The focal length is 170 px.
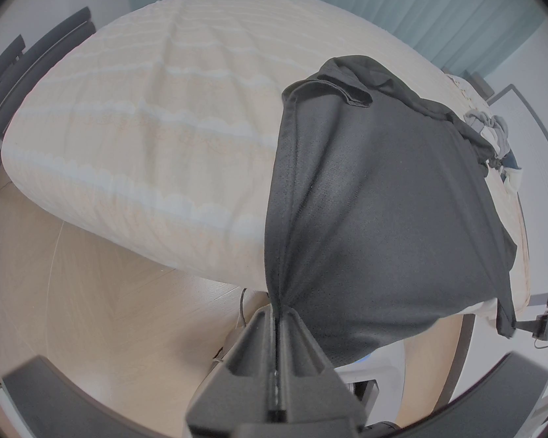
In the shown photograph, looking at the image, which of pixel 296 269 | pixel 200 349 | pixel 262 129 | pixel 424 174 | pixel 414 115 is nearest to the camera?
pixel 296 269

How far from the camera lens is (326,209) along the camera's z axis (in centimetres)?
12.4

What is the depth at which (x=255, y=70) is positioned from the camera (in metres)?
0.16

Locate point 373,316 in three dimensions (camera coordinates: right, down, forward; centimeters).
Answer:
(8.1, 8.0, 11.5)

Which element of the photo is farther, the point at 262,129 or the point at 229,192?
the point at 262,129

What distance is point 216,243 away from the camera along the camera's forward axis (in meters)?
0.12

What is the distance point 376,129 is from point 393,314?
0.618 feet

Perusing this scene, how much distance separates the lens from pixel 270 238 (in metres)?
0.11

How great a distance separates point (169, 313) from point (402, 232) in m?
0.62

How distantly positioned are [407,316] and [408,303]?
12mm

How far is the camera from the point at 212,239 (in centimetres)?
11.4

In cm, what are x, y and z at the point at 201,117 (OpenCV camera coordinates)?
(-6.4, -9.0, 13.0)

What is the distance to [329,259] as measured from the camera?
0.12 metres

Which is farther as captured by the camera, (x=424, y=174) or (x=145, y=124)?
(x=424, y=174)

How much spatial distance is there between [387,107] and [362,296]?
242 millimetres

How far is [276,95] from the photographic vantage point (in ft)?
0.50

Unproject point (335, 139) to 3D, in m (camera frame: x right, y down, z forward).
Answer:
(0.055, -0.071, 0.138)

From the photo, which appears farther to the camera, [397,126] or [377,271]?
[397,126]

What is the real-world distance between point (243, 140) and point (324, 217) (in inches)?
3.48

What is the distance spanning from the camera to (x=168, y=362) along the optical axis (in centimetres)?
39.6

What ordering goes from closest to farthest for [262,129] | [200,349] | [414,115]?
1. [262,129]
2. [414,115]
3. [200,349]

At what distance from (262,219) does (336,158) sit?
0.08 metres

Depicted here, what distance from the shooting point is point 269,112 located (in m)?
0.14
